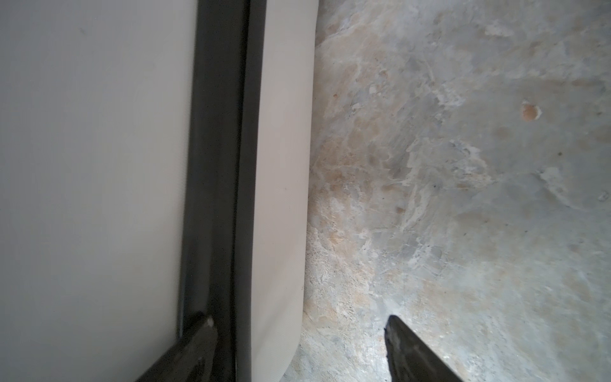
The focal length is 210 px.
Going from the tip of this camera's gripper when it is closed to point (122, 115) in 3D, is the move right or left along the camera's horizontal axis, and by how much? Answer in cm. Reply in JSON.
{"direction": "left", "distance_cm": 5.1}

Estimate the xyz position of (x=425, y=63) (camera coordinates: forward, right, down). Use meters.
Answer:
(0.151, 0.092, -0.093)

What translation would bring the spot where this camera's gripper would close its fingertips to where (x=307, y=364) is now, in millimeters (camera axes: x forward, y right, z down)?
(104, 13, 87)

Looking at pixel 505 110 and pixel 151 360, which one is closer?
pixel 151 360

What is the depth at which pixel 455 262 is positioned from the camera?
0.143m

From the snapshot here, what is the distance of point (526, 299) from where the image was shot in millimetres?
126

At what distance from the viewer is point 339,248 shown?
18.3 centimetres

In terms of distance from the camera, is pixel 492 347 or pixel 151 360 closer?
pixel 151 360

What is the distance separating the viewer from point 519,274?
0.128m

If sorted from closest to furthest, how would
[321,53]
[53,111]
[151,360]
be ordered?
[53,111] < [151,360] < [321,53]

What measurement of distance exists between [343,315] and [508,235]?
0.124 metres

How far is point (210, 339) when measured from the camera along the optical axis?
86 millimetres

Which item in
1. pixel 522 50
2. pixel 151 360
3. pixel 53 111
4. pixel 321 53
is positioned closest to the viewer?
pixel 53 111

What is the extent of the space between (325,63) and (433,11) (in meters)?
0.079

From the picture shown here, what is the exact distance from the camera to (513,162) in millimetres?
129

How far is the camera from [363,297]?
0.566ft

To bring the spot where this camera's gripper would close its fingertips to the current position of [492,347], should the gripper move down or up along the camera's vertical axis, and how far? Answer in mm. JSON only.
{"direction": "down", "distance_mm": 33}

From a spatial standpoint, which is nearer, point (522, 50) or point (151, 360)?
point (151, 360)

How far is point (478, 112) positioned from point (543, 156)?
1.60 inches

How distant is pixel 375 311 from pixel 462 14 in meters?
0.202

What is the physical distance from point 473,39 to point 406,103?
48 mm

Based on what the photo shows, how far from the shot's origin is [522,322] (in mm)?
127

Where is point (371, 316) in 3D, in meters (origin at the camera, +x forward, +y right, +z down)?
(0.170, 0.061, 0.082)

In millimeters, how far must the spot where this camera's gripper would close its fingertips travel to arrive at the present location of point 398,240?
106

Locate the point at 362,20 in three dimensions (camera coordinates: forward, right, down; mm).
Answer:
(170, 54, -138)

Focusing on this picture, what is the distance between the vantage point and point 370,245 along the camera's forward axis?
170 mm
